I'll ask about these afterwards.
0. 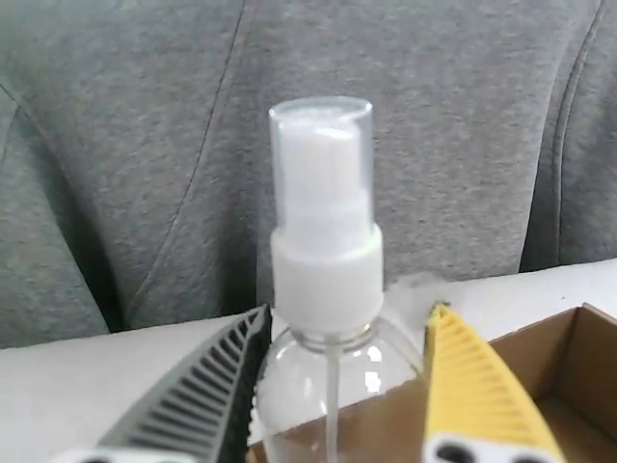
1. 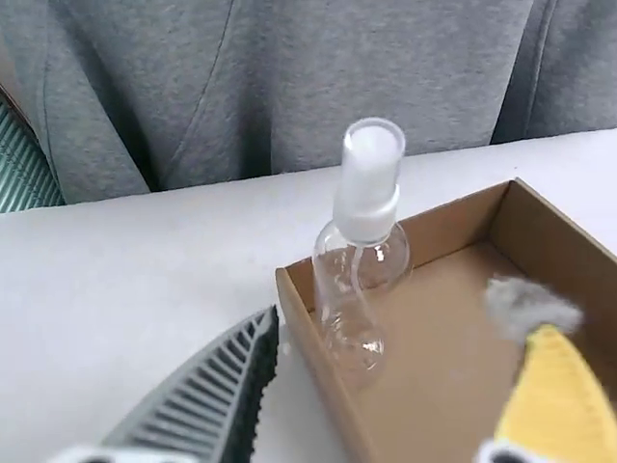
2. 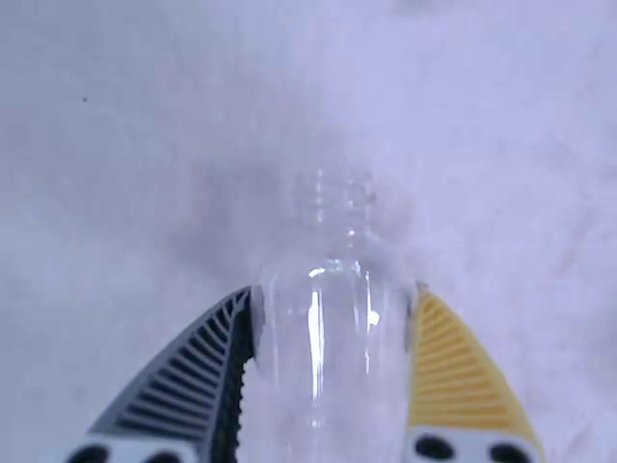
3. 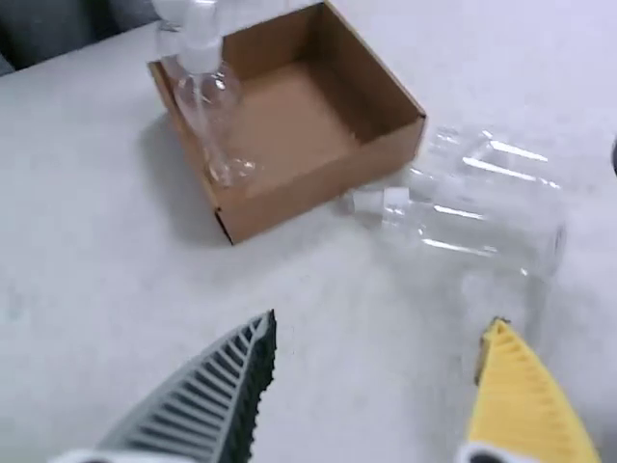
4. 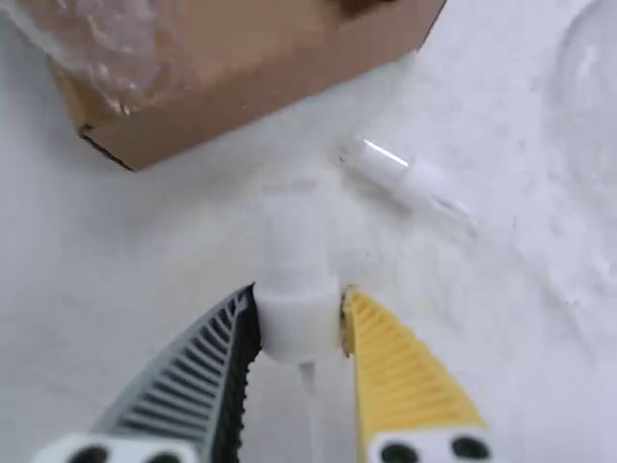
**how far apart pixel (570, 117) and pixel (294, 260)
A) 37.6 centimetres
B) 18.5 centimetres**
B

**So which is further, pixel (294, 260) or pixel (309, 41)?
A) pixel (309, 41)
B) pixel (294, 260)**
A

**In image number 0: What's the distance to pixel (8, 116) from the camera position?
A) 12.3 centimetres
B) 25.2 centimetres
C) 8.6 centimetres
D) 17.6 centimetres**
B

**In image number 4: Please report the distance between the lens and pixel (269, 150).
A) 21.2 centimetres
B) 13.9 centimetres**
A

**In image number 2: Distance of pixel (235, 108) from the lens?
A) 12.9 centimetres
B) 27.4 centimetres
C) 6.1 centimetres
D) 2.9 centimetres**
A

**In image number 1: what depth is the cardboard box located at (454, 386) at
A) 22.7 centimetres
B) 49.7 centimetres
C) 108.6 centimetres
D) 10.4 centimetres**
A

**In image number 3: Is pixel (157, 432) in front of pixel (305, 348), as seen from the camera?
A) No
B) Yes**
B

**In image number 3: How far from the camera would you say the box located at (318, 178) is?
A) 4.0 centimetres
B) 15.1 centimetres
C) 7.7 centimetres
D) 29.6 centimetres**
D

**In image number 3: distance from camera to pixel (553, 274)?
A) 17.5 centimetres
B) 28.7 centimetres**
B

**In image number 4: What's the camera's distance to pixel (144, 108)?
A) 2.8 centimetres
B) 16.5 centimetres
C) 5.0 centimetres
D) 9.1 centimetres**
B

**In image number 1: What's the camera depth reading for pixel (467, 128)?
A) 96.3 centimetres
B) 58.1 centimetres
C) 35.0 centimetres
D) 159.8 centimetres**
C

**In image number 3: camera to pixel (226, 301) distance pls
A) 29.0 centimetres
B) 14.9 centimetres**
A

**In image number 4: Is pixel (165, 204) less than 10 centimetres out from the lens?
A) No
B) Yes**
A

